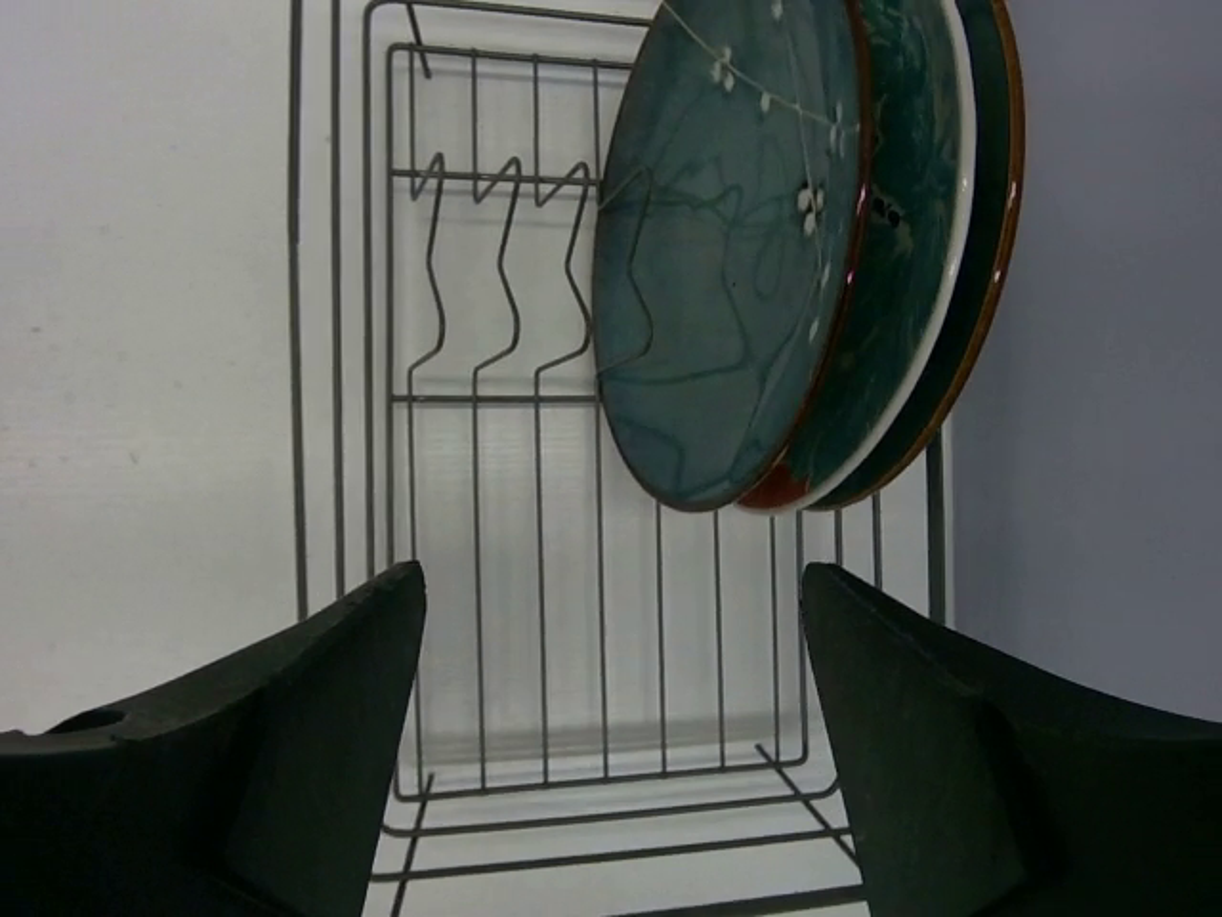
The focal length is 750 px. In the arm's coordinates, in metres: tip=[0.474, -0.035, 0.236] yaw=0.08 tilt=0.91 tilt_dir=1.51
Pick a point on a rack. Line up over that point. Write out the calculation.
Rack: at (617, 644)
Where the gripper would land: (533, 535)
Gap right in the image: about 0.043 m
Gap up in the image: about -0.059 m
Image right, in the arm's axes = (cos(yaw), sin(yaw)) = (cos(0.08), sin(0.08)) = (0.997, 0.080)
Image up, in the arm's axes = (-sin(yaw), cos(yaw)) = (-0.080, 0.997)
Move = gap right * image right + gap up * image up = 0.043 * (0.997, 0.080) + (-0.059) * (-0.080, 0.997) = (0.048, -0.055) m
Target = tip + move = (0.474, -0.035) + (0.048, -0.055) = (0.522, -0.090) m
Distance to move = sqrt(0.048^2 + (-0.055)^2) = 0.073 m
Lined up to begin with (within 0.02 m)? 0.073 >= 0.02, so no
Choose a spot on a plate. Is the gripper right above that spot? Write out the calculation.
Plate: at (732, 201)
Where the gripper would land: (533, 535)
Gap right in the image: about 0.065 m
Gap up in the image: about 0.125 m
Image right, in the arm's axes = (cos(yaw), sin(yaw)) = (cos(0.08), sin(0.08)) = (0.997, 0.080)
Image up, in the arm's axes = (-sin(yaw), cos(yaw)) = (-0.080, 0.997)
Move = gap right * image right + gap up * image up = 0.065 * (0.997, 0.080) + 0.125 * (-0.080, 0.997) = (0.055, 0.130) m
Target = tip + move = (0.474, -0.035) + (0.055, 0.130) = (0.529, 0.095) m
Distance to move = sqrt(0.055^2 + 0.130^2) = 0.141 m
Lined up (within 0.02 m)? 0.141 >= 0.02, so no
